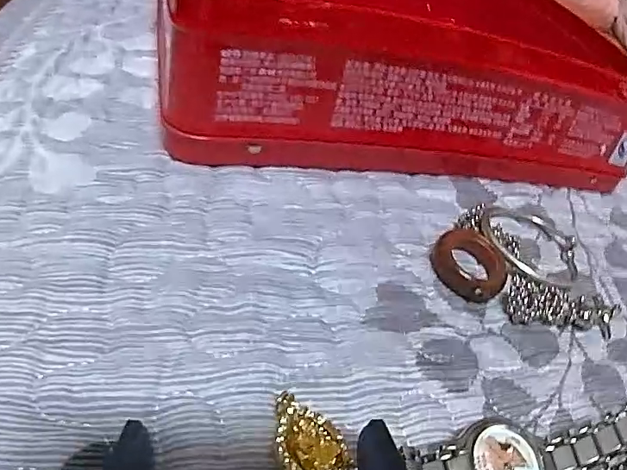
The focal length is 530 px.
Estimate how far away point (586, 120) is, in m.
0.200
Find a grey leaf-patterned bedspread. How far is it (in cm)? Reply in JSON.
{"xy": [21, 283], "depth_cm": 14.9}
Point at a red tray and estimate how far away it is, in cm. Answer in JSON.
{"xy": [314, 41], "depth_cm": 16.2}
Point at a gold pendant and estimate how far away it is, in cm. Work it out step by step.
Position in the image: (314, 454)
Edges: (277, 455), (334, 425)
Apparent span = sqrt((334 - 277)^2 + (455 - 425)^2) = 64 px
Real span ≈ 1.6 cm
Depth = focal length * real span / apparent span = 530 * 1.6 / 64 = 13.2 cm
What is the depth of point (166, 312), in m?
0.150
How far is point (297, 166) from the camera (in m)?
0.205
